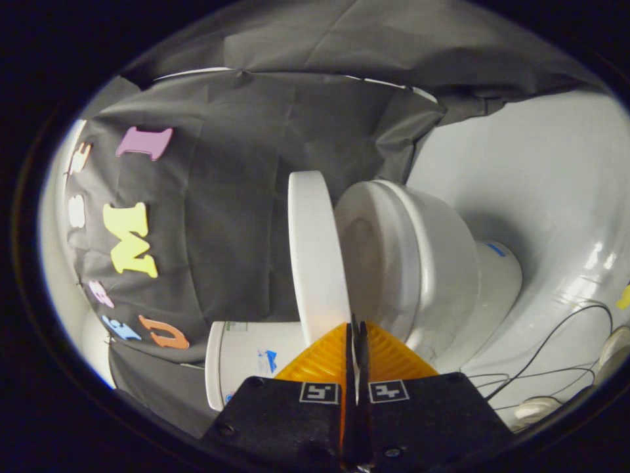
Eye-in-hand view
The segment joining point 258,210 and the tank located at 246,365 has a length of 27.1 in.
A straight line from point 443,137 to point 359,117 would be 14.2 in long.
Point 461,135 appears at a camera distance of 19.9 in.
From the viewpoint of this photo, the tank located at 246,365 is 16.2 in away.
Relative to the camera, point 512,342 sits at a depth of 8.6 in.
